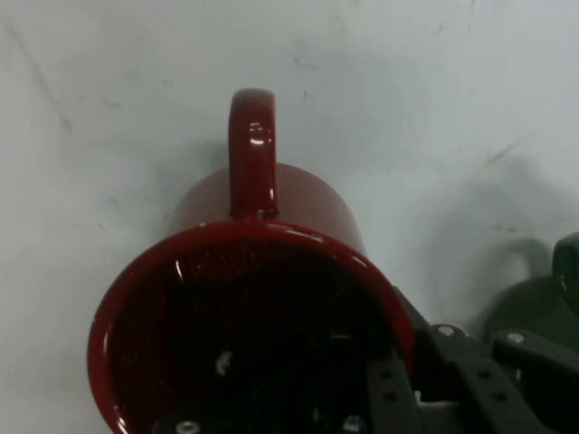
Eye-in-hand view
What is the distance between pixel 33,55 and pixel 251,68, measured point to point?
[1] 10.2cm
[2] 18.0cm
[1] 10.2cm
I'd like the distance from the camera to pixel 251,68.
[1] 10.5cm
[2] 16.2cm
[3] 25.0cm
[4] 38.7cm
[3] 25.0cm
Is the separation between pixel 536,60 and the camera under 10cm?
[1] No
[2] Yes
[1] No
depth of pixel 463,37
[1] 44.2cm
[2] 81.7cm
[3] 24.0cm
[3] 24.0cm
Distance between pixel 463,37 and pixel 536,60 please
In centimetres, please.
3.3cm
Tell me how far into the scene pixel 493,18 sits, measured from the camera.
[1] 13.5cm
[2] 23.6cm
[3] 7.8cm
[2] 23.6cm
